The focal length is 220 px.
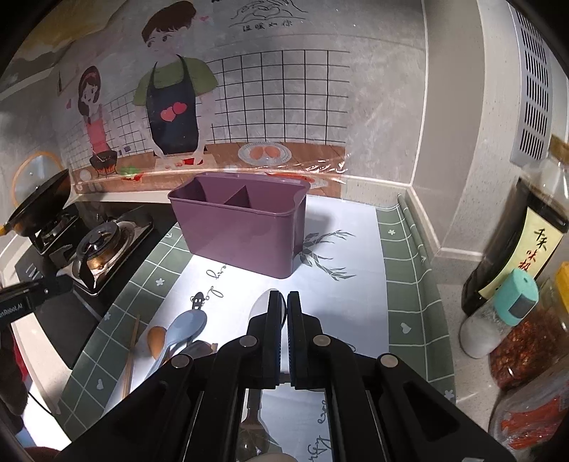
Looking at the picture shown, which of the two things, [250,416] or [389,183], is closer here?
[250,416]

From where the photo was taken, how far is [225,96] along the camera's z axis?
0.36m

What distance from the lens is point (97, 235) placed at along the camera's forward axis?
335 millimetres

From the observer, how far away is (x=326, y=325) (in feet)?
0.79

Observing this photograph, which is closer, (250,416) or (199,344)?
(250,416)

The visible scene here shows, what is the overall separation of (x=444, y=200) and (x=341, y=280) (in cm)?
19.1

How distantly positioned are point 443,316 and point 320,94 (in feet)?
1.31

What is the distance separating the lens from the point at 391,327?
8.96 inches

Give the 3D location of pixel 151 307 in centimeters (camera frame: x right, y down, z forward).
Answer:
(-18.7, 9.4, 25.9)

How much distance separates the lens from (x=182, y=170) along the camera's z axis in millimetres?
505

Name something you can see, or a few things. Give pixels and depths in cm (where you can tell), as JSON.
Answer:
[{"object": "light blue spoon", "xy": [187, 327], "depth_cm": 23.4}, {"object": "white spoon", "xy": [261, 306]}, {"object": "wooden spoon", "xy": [157, 339], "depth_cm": 22.0}, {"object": "purple divided holder", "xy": [245, 227], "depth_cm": 25.8}, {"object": "black wok", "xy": [39, 203]}, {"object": "teal-capped shaker", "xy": [498, 313]}]

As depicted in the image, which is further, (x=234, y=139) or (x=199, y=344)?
(x=234, y=139)

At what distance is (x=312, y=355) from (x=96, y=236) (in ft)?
1.57

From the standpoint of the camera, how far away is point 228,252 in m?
0.30

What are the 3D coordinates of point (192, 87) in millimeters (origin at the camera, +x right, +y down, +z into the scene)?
(-198, -335, 358)

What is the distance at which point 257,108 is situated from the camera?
1.223 ft

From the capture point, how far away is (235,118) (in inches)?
15.56

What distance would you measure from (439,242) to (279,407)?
11.42 inches
